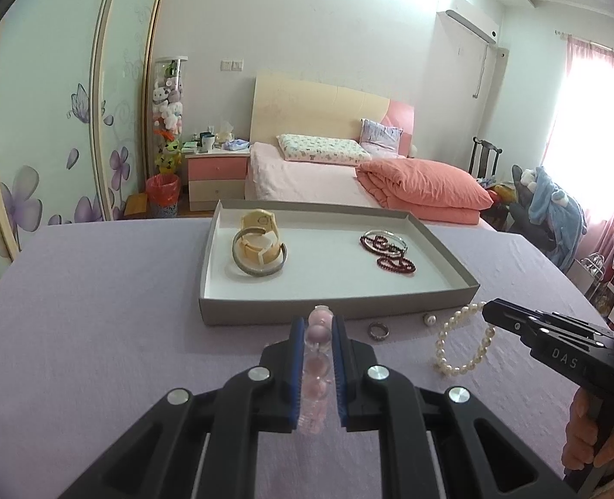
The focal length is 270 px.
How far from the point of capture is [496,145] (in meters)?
2.292

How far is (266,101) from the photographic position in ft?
6.024

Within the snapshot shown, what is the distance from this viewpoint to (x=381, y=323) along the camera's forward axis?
0.262 meters

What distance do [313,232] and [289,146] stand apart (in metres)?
1.507

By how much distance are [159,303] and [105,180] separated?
4.463ft

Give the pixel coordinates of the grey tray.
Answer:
(276, 313)

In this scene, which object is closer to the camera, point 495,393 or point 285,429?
point 285,429

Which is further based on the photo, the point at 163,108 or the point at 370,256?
the point at 163,108

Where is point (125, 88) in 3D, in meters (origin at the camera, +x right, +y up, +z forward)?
(-1.176, 1.038, 1.160)

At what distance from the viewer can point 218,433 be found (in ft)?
0.155

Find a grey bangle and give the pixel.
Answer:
(259, 249)

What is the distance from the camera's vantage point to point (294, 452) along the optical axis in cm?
14.6

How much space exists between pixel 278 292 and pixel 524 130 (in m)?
3.080

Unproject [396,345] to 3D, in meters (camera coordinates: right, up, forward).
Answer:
(0.089, -0.096, 0.242)

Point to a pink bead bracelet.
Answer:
(318, 356)

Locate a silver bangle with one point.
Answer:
[386,233]

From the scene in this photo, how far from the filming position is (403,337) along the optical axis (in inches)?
9.87

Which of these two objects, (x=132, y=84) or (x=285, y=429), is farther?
(x=132, y=84)

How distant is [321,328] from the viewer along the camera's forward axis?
0.119 meters

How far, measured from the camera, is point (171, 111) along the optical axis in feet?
5.063

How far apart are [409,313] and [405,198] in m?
1.050
